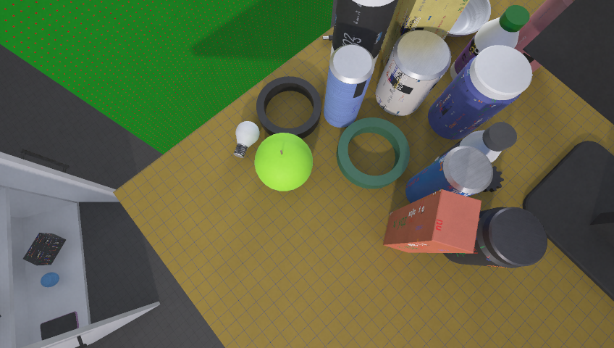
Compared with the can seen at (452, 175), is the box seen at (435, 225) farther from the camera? no
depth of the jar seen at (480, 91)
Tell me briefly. About 34.7 cm from the camera.
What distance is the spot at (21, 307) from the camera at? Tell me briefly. Depth: 117.2 cm.
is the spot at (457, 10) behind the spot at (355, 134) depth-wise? no
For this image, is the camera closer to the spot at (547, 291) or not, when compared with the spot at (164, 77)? yes
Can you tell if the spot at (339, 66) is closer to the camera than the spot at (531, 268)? yes
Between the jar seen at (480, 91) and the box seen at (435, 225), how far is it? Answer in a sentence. They're about 18.6 cm apart.
